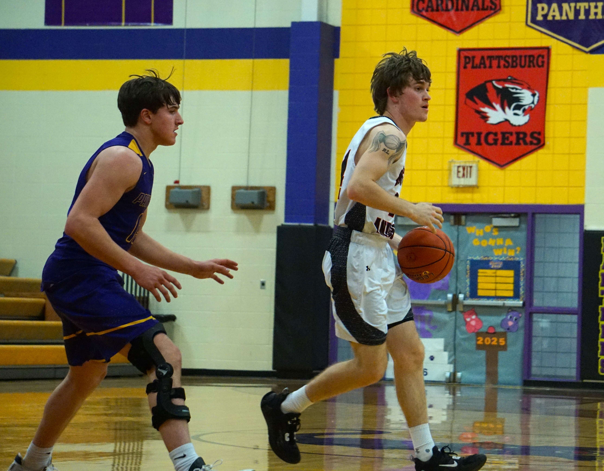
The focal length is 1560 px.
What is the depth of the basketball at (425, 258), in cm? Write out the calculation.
Endpoints: (397, 254), (455, 254)
Actual size ≈ 27.3 cm
Size in the image = 455 - 397 = 58 px
Distance = focal length * actual size / size in the image = 1560 * 27.3 / 58 = 734.3 cm
